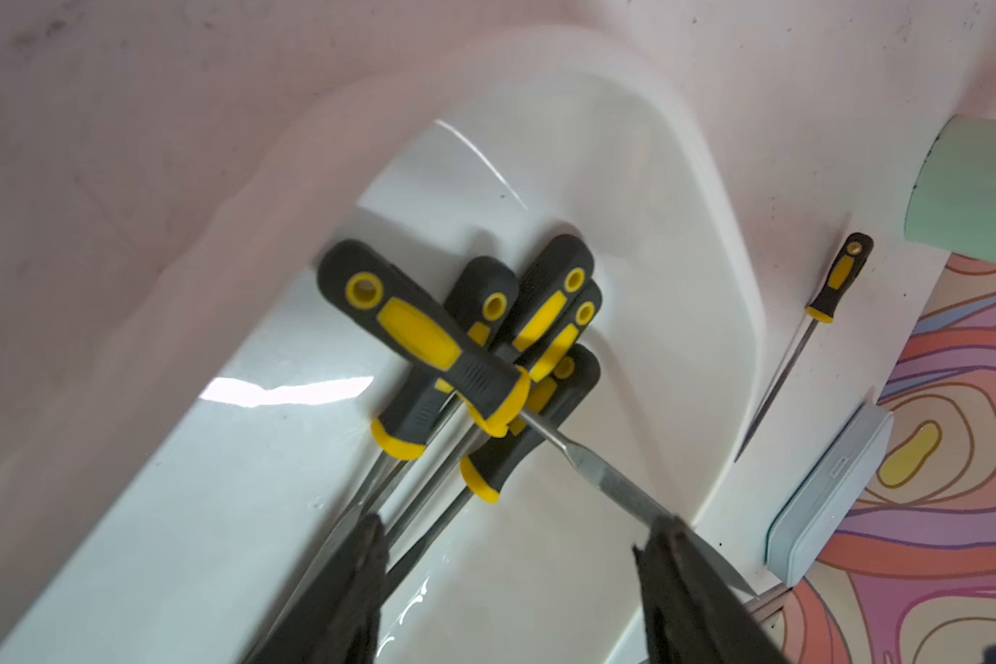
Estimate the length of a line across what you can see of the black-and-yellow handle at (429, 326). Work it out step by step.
Actual size: about 1.5 cm
Edges: (404, 357), (444, 309)
Size in pixels = sqrt((444 - 404)^2 + (357 - 309)^2) = 62 px
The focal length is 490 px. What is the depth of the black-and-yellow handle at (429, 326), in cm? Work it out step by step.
Distance = focal length * actual size / size in pixels = 490 * 1.5 / 62 = 11.9 cm
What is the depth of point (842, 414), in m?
0.505
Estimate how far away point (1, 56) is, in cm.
8.0
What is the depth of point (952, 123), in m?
0.399
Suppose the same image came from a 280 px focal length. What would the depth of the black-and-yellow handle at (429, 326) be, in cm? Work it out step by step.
Distance = focal length * actual size / size in pixels = 280 * 1.5 / 62 = 6.8 cm
